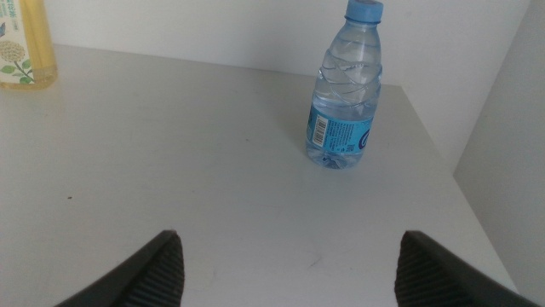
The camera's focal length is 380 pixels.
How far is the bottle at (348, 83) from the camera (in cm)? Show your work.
Real span: about 6.2 cm
Opposite edges: (317, 76), (380, 91)
Apparent span = sqrt((380 - 317)^2 + (91 - 76)^2) = 65 px
Depth = focal length * real span / apparent span = 380 * 6.2 / 65 = 36.2 cm
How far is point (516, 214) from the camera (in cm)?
53.8
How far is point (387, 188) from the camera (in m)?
0.404
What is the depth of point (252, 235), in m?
0.326
